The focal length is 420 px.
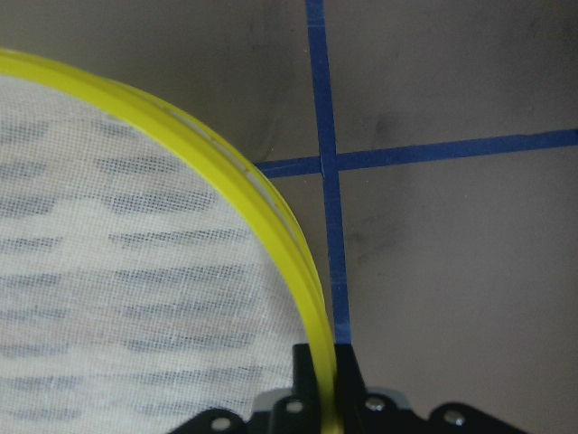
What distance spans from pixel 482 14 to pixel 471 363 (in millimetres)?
216

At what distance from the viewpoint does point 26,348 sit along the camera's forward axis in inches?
6.20

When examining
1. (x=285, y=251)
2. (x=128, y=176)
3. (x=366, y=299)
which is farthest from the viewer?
(x=366, y=299)

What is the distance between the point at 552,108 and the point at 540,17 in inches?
2.06

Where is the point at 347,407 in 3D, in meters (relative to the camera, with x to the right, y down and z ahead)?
(0.015, 0.055, 0.119)

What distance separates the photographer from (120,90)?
0.111m

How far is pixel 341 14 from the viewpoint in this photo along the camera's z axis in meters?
0.235

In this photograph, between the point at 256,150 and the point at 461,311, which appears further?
the point at 461,311

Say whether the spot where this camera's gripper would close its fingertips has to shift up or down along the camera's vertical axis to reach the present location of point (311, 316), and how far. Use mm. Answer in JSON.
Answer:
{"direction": "up", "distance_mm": 30}

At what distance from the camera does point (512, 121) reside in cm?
24.9

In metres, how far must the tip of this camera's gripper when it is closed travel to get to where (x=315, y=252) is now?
0.104

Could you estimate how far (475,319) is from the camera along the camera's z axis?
10.59 inches

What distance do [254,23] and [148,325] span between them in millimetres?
171

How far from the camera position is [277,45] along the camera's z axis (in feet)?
0.776

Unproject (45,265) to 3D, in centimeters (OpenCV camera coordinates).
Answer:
(-9.1, 1.9, 15.2)

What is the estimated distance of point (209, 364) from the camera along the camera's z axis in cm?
15.8

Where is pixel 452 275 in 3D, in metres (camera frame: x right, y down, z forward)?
(0.099, 0.039, 0.263)

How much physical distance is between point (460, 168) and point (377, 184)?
0.166 feet

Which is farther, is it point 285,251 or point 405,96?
point 405,96

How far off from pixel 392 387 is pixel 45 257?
221 mm

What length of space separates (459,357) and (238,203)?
0.732ft

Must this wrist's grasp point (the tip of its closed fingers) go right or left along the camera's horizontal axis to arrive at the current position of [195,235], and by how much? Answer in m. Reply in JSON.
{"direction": "left", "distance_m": 0.046}

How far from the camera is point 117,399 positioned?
0.529 ft

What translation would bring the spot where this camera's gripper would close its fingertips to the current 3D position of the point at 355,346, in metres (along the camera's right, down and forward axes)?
(0.028, 0.025, 0.110)

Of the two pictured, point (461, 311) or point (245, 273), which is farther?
point (461, 311)

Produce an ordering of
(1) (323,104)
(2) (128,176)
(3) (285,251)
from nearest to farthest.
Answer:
(3) (285,251) → (2) (128,176) → (1) (323,104)

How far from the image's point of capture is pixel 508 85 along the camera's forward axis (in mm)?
245
